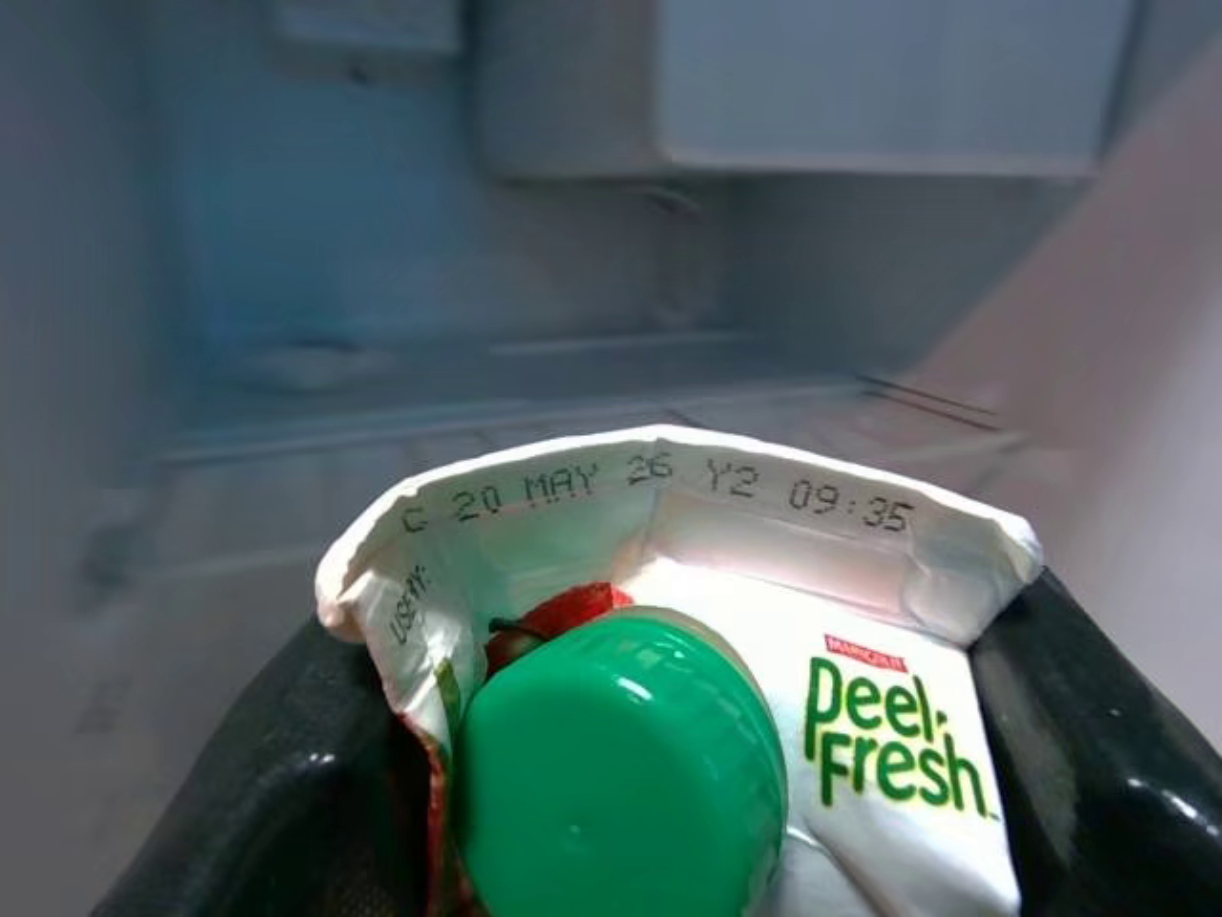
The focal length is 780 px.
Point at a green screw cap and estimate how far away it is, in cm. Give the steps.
Position in the image: (669, 705)
Edge pixels: (459, 765), (783, 765)
Size in the image = 783 - 459 = 324 px
Real size: about 2.8 cm
Distance from the camera = focal length * real size / size in the image = 780 * 2.8 / 324 = 6.7 cm
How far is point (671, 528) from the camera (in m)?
0.08
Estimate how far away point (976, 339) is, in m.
0.36
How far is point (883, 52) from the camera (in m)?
0.23
